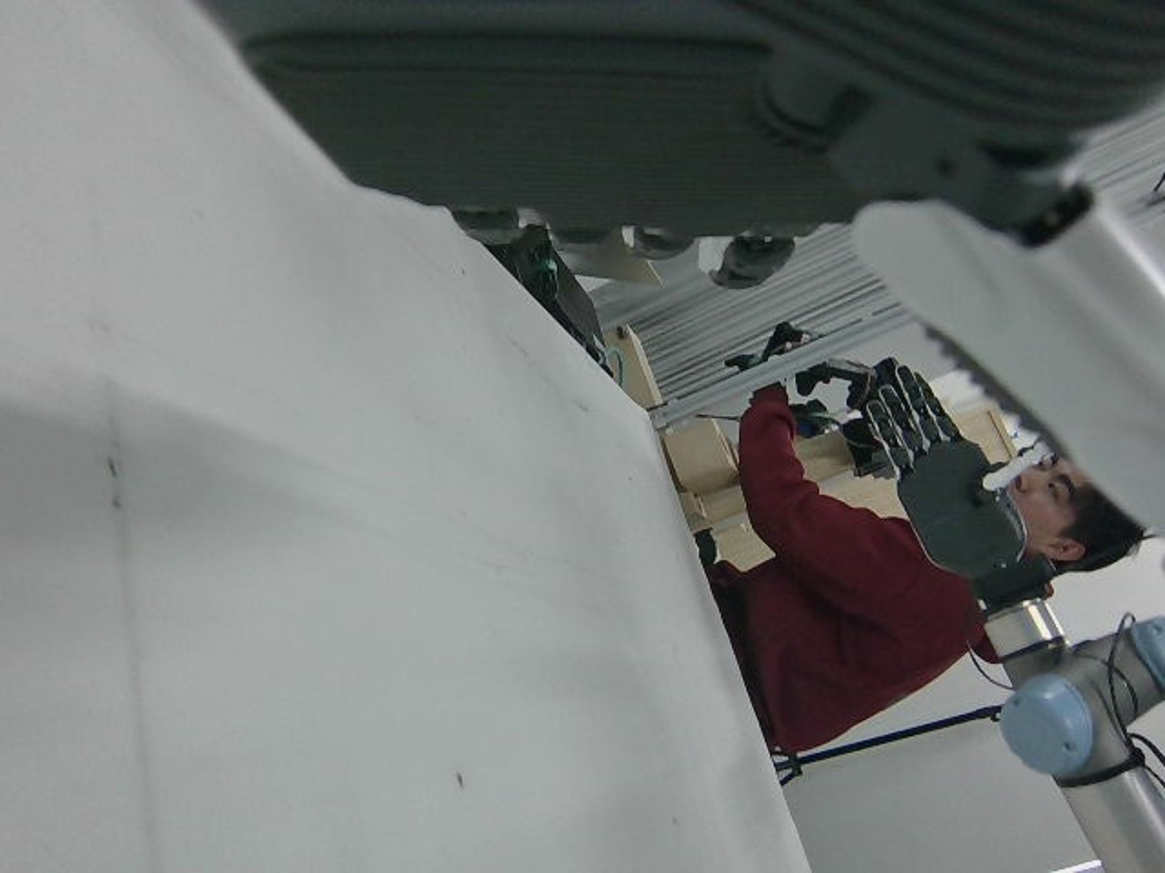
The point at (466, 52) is 221 millimeters above the table.
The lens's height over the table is 235 millimeters.
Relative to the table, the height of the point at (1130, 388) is 275 millimeters.
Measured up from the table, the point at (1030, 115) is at 262 millimeters.
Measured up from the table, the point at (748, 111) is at 243 millimeters.
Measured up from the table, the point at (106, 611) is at 0 millimeters.
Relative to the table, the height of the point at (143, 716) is 0 millimeters.
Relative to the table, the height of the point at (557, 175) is 222 millimeters.
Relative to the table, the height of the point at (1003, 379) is 262 millimeters.
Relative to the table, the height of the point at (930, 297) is 256 millimeters.
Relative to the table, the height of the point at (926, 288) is 255 millimeters.
